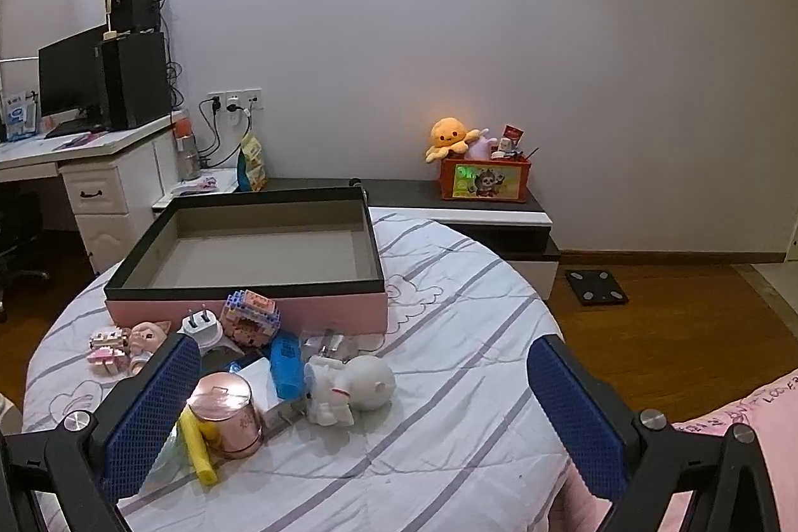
Input: Is the right half of the image free of the rose-gold tin at <222, 397>?
(a) no (b) yes
Output: (b) yes
Input: Would the rose-gold tin at <222, 397> fit inside a box that only just holds the box at <497, 179>?
(a) no (b) yes
Output: (b) yes
